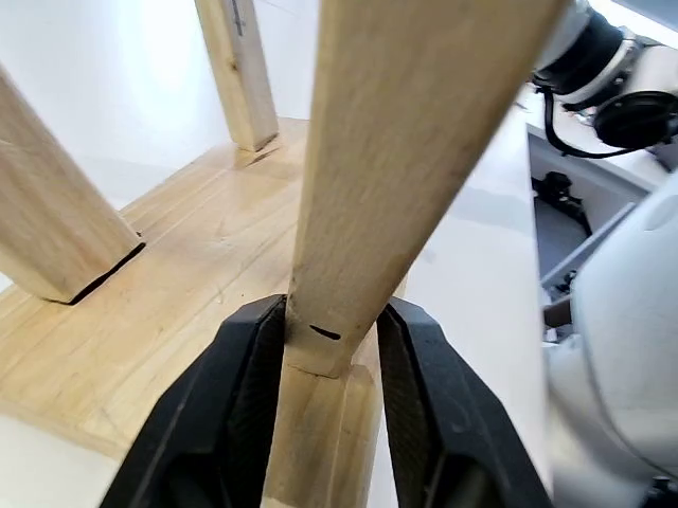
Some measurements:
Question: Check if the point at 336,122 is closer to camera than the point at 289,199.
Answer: yes

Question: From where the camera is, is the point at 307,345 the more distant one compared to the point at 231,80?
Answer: no

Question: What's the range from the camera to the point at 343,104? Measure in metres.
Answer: 0.046

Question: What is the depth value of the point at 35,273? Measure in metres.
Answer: 0.118

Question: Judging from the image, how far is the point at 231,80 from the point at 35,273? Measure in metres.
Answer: 0.143

